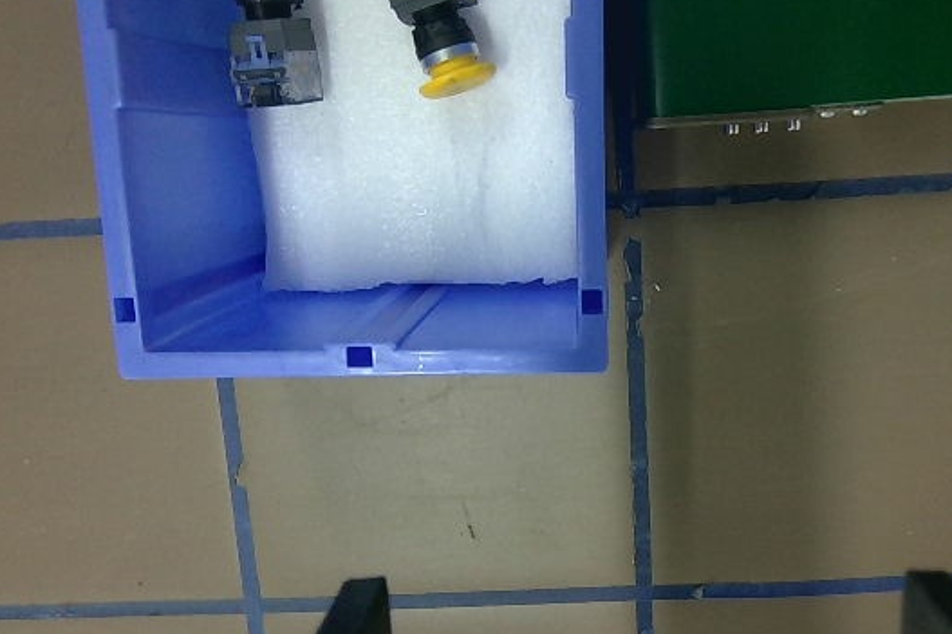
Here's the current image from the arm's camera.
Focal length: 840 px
In the pointing direction, the distance still to close between the jaws and the bin near (353, 336) is 0.182 m.
The horizontal and vertical correction to target the bin near (353, 336) is 0.103 m left and 0.020 m up.
